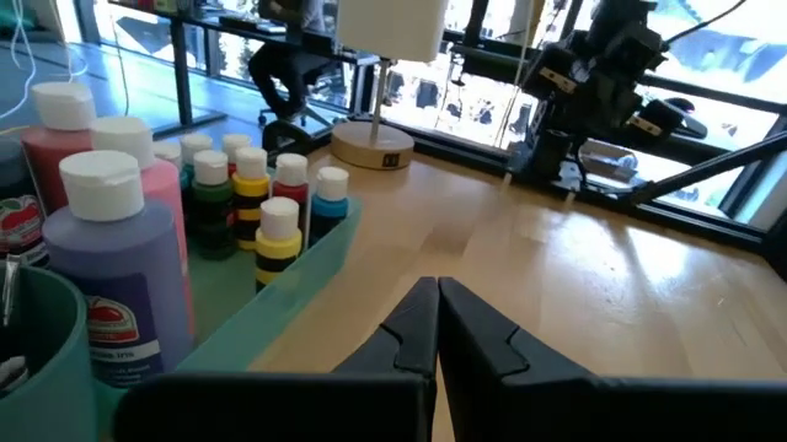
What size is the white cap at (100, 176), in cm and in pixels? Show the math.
Real size ≈ 3.1 cm
Opposite edges: (96, 151), (108, 220)
Apparent size = √((108 - 96)² + (220 - 151)²) = 70 px
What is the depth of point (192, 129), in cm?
275.6
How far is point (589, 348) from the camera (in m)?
0.366
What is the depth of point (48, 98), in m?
0.226
